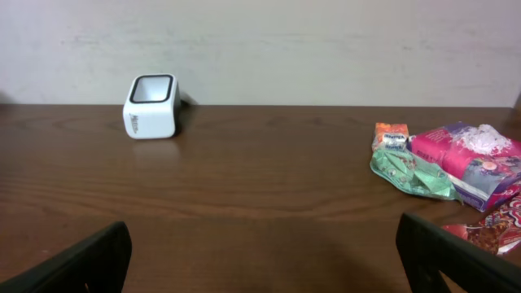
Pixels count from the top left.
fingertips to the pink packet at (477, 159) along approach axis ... 222 mm.
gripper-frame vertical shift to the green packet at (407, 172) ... Down: 109 mm.
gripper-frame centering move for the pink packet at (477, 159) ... Right: 274 mm; down: 81 mm.
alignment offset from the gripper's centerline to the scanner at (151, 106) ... Left: 192 mm; down: 59 mm.
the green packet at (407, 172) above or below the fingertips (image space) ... Above.
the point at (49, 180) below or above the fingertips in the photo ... Above.
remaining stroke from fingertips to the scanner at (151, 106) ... 379 mm.
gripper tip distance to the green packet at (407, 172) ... 326 mm.
